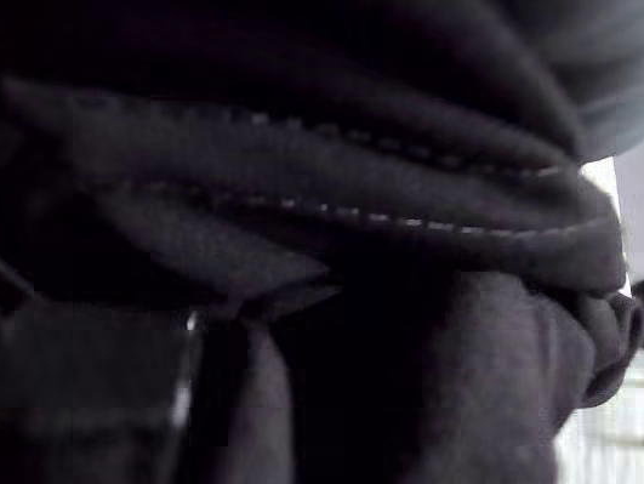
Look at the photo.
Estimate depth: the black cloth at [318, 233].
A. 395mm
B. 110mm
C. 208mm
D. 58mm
D. 58mm
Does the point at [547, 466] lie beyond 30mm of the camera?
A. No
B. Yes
B. Yes
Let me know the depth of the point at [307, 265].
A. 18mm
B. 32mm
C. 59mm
C. 59mm
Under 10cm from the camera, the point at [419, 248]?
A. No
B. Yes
B. Yes
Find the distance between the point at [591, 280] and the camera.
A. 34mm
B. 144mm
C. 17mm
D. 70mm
D. 70mm
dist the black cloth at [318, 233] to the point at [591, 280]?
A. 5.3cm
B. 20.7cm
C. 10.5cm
A. 5.3cm
